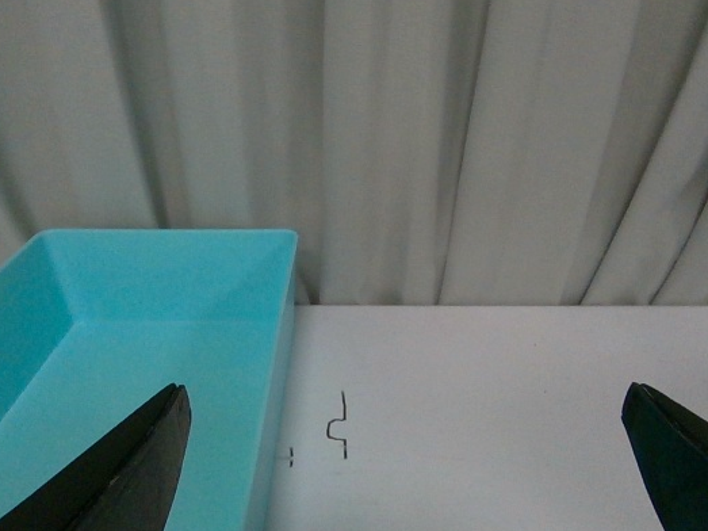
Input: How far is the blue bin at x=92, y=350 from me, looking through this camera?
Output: Approx. 501 mm
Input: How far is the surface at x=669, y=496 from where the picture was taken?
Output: Approx. 88 mm
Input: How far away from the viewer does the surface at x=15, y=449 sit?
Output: Approx. 402 mm
